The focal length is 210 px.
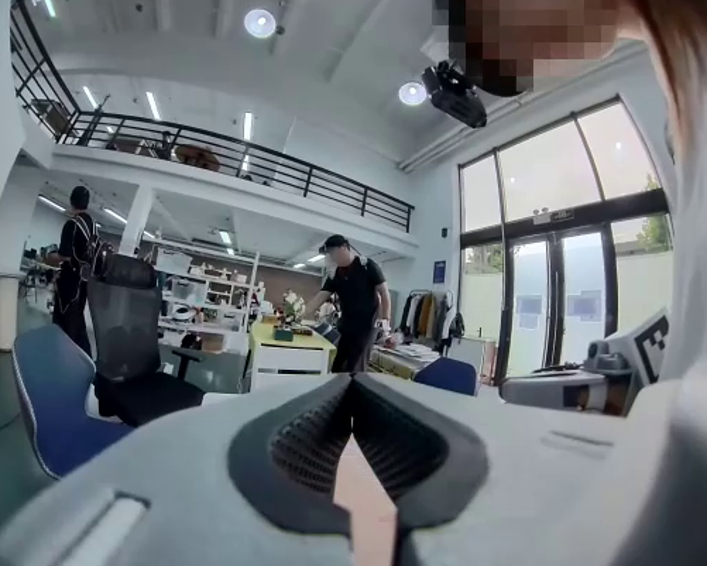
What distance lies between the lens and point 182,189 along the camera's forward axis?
259.8 centimetres

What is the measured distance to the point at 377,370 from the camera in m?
3.440

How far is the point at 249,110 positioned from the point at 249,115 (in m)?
0.119

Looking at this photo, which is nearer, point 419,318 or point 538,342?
point 538,342

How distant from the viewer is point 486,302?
3.464 metres

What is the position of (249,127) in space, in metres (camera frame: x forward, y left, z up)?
(4.496, 2.775, 4.086)

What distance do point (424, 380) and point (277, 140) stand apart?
628.4 centimetres

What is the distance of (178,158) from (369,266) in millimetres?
4182

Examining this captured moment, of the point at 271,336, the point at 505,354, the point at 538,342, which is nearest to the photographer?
the point at 271,336

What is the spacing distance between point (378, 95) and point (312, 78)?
1562mm

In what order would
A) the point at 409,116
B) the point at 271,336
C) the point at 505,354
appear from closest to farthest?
the point at 271,336, the point at 505,354, the point at 409,116

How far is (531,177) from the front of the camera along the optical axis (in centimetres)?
281.3

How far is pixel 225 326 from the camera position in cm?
308.0

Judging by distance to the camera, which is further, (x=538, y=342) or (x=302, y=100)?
(x=302, y=100)

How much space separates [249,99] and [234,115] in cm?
143.4

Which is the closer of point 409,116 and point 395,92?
point 395,92

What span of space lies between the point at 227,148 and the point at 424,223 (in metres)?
4.307

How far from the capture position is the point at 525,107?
2.556 meters

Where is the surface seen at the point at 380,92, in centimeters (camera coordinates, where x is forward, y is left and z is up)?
(372.9, -60.9, 424.6)

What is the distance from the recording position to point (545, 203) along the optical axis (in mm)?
2623

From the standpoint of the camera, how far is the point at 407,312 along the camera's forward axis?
4.083 m

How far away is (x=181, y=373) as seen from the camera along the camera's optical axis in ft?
3.605

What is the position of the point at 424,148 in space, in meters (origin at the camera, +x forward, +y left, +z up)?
(4.207, -1.617, 3.042)
